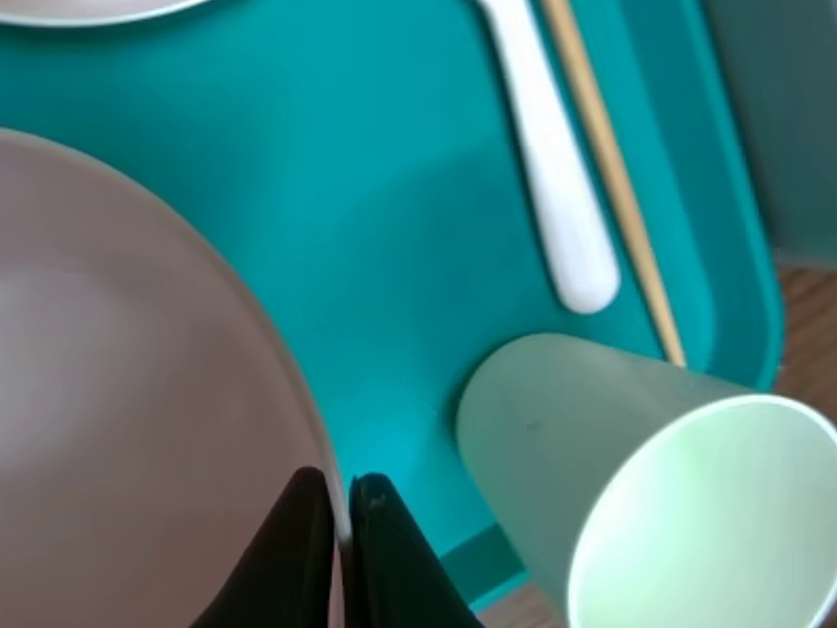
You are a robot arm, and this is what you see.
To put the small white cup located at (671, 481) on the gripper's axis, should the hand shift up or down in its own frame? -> down
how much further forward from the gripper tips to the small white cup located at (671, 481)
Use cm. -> 8.1 cm
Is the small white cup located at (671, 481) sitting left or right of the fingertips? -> right
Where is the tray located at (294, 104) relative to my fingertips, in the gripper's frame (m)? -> 0.013 m left, 0.025 m up, 0.126 m forward
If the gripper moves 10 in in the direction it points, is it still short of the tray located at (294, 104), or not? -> nope
